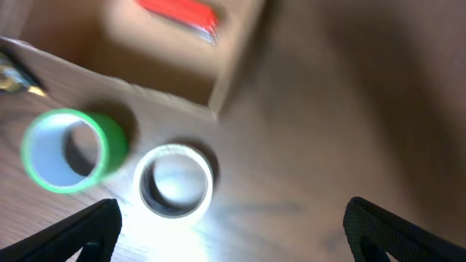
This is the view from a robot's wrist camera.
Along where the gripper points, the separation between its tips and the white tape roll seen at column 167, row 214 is 6 inches.
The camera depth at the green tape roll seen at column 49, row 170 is 10 inches.
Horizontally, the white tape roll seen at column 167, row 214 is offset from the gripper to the left.
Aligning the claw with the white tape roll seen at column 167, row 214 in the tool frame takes 3 inches to the left and 6 inches down.
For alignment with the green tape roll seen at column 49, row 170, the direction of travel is left.
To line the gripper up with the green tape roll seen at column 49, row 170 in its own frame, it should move 8 inches to the left and 3 inches down.
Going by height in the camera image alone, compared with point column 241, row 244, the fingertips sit higher.
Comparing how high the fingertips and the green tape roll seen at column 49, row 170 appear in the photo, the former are lower.
